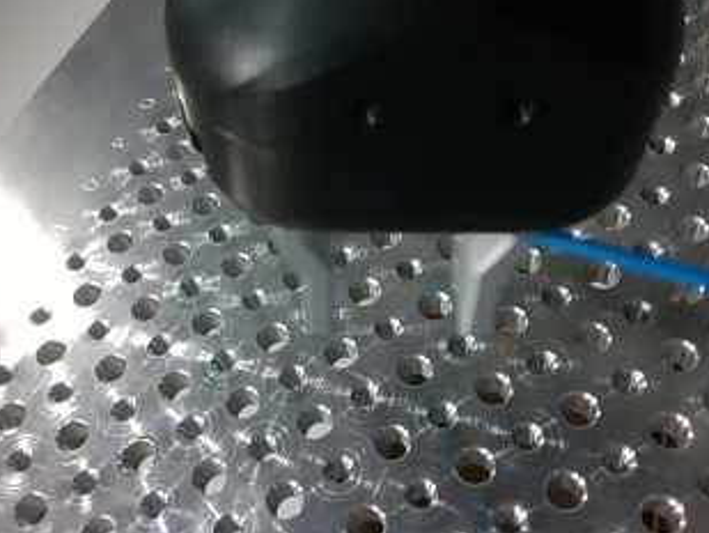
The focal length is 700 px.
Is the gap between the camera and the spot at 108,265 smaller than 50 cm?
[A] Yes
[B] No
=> A
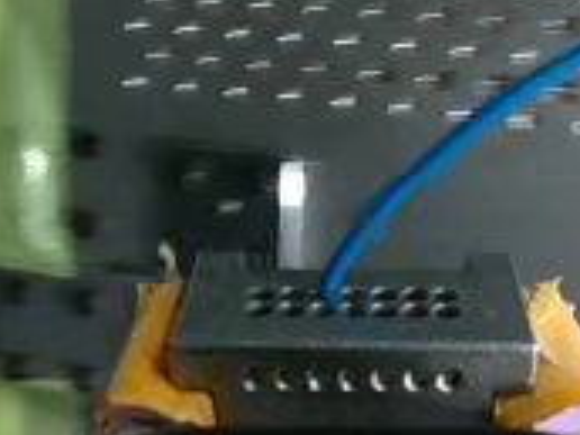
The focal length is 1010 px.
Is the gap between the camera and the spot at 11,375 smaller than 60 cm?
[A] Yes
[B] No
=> A
